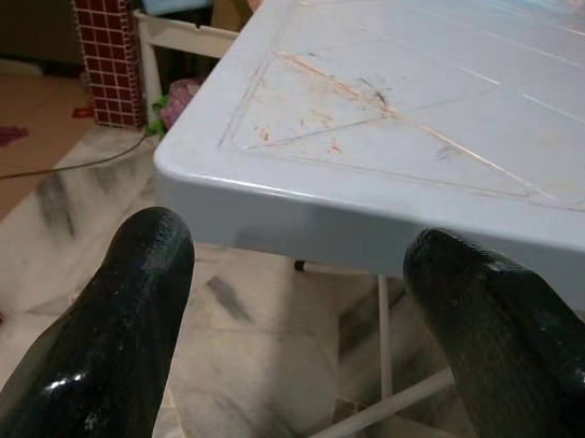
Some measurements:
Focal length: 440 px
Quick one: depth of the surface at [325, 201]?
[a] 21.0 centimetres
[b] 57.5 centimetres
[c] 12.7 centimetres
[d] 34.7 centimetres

a

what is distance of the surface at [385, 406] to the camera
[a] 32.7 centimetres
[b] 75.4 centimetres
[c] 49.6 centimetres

b

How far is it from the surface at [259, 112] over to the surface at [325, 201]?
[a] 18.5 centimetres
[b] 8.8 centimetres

b

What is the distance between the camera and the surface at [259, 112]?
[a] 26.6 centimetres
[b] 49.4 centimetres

a

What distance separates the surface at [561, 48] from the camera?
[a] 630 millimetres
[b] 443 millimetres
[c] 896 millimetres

b

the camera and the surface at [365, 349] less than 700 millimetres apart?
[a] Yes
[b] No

b

